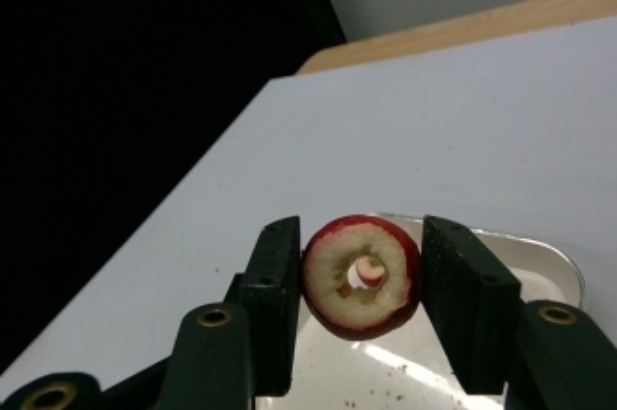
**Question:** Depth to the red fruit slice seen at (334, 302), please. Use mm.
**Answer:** 82 millimeters

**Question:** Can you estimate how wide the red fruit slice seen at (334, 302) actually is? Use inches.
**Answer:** 0.9 inches

